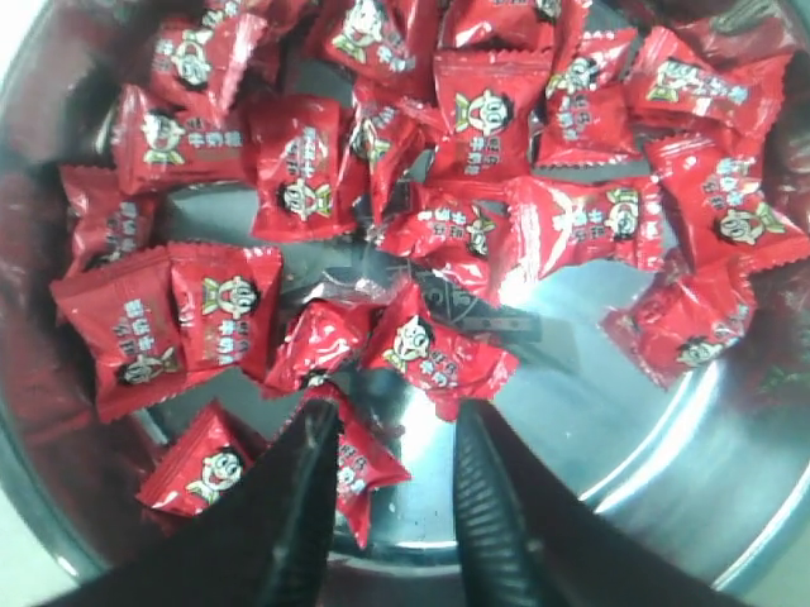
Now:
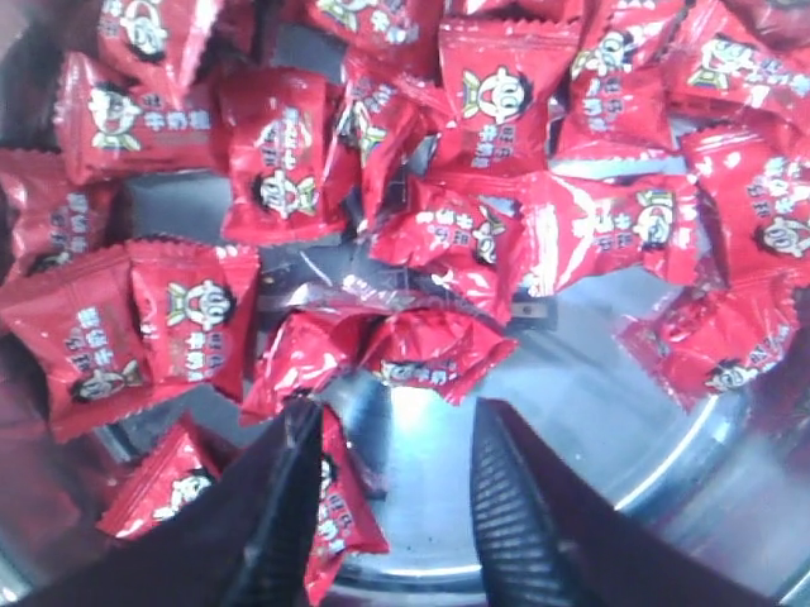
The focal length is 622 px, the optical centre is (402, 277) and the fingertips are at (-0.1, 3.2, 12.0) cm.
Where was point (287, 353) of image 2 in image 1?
[306, 337]
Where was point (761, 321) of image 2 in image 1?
[722, 302]
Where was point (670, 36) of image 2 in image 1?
[630, 60]
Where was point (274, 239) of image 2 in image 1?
[294, 239]
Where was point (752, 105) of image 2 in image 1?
[698, 114]
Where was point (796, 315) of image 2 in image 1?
[754, 296]
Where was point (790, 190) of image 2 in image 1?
[739, 185]
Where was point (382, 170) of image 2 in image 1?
[388, 175]
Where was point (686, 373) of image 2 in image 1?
[659, 351]
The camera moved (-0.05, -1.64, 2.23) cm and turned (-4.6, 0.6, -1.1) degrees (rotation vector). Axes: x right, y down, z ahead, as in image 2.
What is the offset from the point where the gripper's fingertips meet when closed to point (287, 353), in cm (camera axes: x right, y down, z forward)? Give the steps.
Same point in image 1: (306, 337)
Lens distortion: small
Corrected for the turn = (306, 337) rotated by (4.6, -0.6, 1.1) degrees = (299, 285)
Disparity in y = 285 − 353 = -68 px
Pixels from centre = 285 − 277 = 8 px
Depth = (focal length × move down − pixels from centre × move ahead) ÷ disparity = (622 × (-1.64) − 8 × 2.23) ÷ (-68) = (-1020.08 − 17.84) ÷ (-68) = -1037.92 ÷ (-68) = 15.3 cm
Right of the camera = (x − centre x) × depth ÷ focal length = (287 − 402) × 15.3 ÷ 622 = -2.8 cm
Down from the camera = (y − centre y) × depth ÷ focal length = (353 − 277) × 15.3 ÷ 622 = 1.9 cm
From the fingertips = (right, down, depth) − fingertips = (-2.8, 1.9, 15.3) − (-0.1, 3.2, 12.0) = (-2.7, -1.3, 3.3) cm
Between the fingers? no
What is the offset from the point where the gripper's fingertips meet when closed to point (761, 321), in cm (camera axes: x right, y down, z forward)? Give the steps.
Same point in image 1: (722, 302)
Lens distortion: small
Corrected for the turn = (722, 302) rotated by (4.6, -0.6, 1.1) degrees = (714, 258)
Disparity in y = 258 − 321 = -63 px
Pixels from centre = 258 − 277 = -19 px
Depth = (focal length × move down − pixels from centre × move ahead) ÷ disparity = (622 × (-1.64) − (-19) × 2.23) ÷ (-63) = (-1020.08 − (-42.37)) ÷ (-63) = -977.71 ÷ (-63) = 15.5 cm
Right of the camera = (x − centre x) × depth ÷ focal length = (761 − 402) × 15.5 ÷ 622 = 8.9 cm
Down from the camera = (y − centre y) × depth ÷ focal length = (321 − 277) × 15.5 ÷ 622 = 1.1 cm
From the fingertips = (right, down, depth) − fingertips = (8.9, 1.1, 15.5) − (-0.1, 3.2, 12.0) = (9.0, -2.1, 3.5) cm
Between the fingers? no
